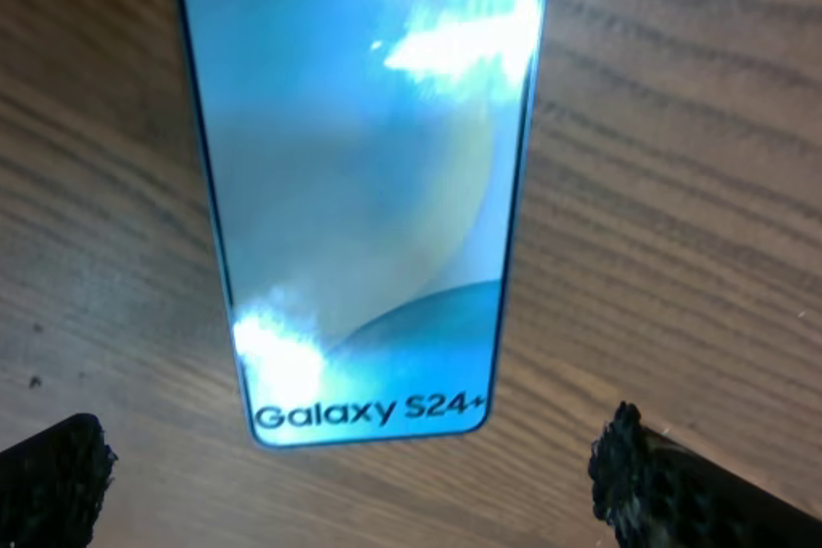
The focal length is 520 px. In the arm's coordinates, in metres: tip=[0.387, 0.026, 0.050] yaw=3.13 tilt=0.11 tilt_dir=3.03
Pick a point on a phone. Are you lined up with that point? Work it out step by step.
Phone: pixel (361, 196)
Spot straight below the gripper: (339, 305)
Error right in the picture ≈ 0.006 m
Error up in the picture ≈ 0.031 m
Picture right, in the arm's axes = (cos(yaw), sin(yaw)) = (cos(3.13), sin(3.13)) = (-1.000, 0.012)
Picture up, in the arm's axes = (-sin(yaw), cos(yaw)) = (-0.012, -1.000)
Move = error right × picture right + error up × picture up = 0.006 × (-1.000, 0.012) + 0.031 × (-0.012, -1.000) = (-0.006, -0.031) m
Target = tip + move = (0.387, 0.026) + (-0.006, -0.031) = (0.381, -0.005) m
Distance to move = √((-0.006)² + (-0.031)²) = 0.032 m
Lined up (within 0.02 m)? 0.032 ≥ 0.02, so no
